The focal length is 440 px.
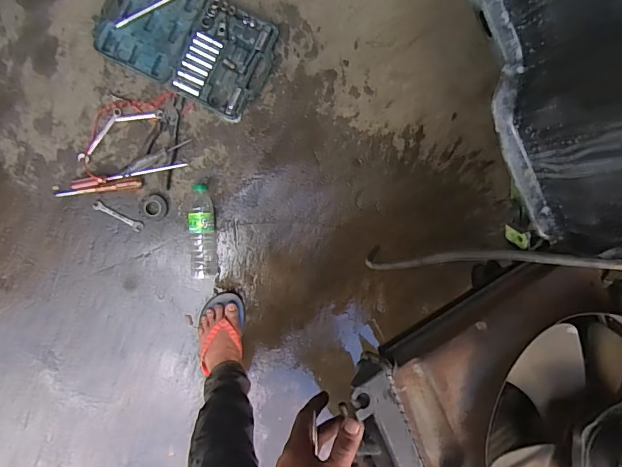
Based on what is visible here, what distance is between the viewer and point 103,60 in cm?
100.5

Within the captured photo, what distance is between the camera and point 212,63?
0.99m

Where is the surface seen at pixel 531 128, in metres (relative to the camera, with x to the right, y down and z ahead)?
(0.210, -0.099, 0.428)

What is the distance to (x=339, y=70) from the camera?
106.9 centimetres

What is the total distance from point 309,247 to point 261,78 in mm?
416

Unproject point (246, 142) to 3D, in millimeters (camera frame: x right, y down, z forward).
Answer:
(-156, -219, 1053)

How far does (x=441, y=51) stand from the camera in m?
1.08

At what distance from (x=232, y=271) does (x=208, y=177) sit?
0.766ft

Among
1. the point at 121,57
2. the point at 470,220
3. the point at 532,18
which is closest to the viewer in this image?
the point at 532,18

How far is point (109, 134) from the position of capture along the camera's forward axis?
1.02m

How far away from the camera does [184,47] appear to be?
987 millimetres

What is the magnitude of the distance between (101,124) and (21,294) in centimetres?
43.5

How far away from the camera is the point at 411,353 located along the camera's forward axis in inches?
17.11

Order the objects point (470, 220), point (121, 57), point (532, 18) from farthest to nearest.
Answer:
point (470, 220)
point (121, 57)
point (532, 18)

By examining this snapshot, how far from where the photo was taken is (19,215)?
99.8 cm

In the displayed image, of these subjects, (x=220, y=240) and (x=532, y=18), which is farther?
(x=220, y=240)

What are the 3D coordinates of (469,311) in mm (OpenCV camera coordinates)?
(165, 81, 467)

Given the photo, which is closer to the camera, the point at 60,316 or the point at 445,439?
the point at 445,439

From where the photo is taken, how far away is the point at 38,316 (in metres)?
0.99

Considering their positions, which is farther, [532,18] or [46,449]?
[46,449]

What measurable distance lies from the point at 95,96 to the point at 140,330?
55.5 cm

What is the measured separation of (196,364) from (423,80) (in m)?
0.88

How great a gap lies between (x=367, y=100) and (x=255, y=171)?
1.067 feet
